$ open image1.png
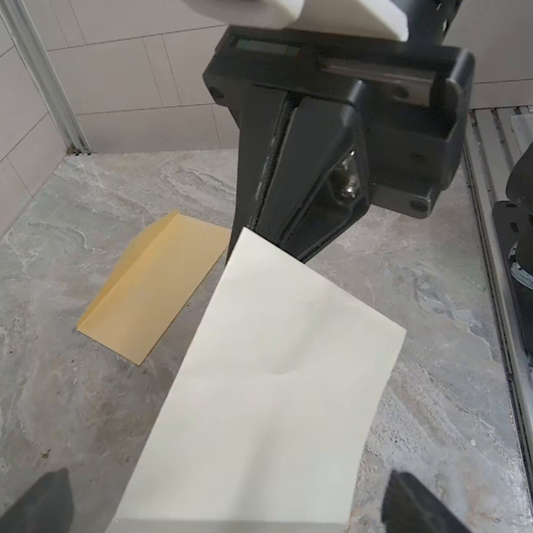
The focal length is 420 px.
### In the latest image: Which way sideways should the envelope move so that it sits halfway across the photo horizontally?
Right

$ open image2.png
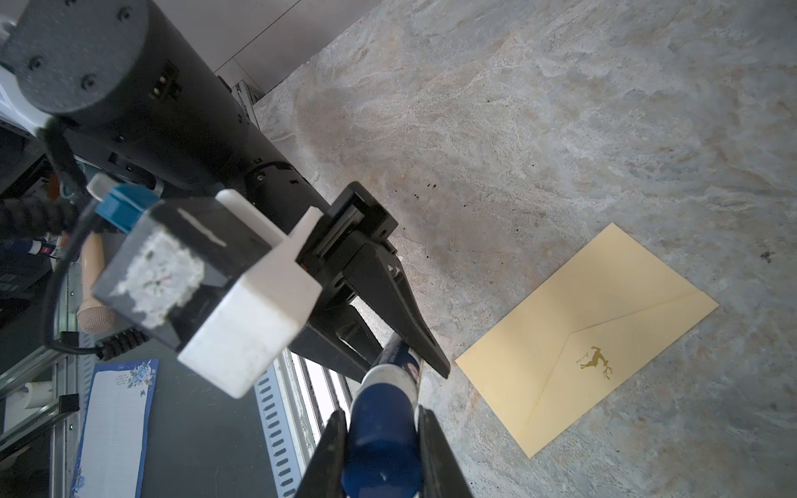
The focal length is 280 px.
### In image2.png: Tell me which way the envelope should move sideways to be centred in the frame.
Left

